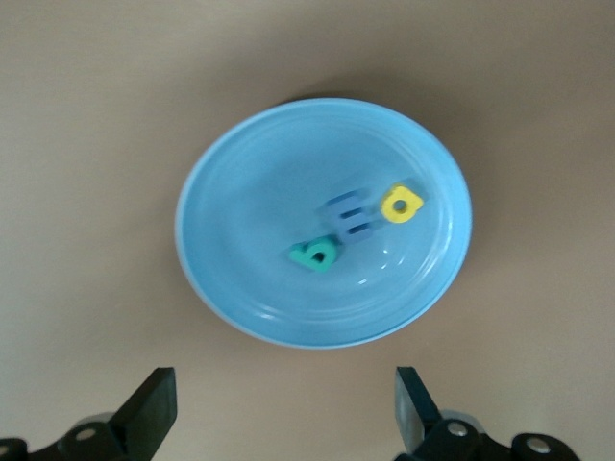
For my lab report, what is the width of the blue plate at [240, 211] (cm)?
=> 19.3 cm
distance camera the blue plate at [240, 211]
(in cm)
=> 25.8 cm
